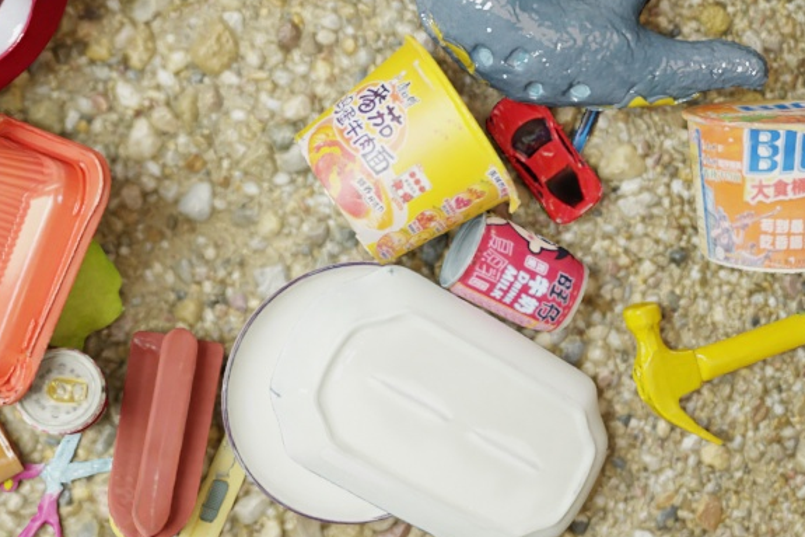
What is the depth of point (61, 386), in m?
0.809
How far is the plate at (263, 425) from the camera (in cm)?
93.6
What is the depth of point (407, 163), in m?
0.838
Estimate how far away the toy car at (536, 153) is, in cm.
96.6
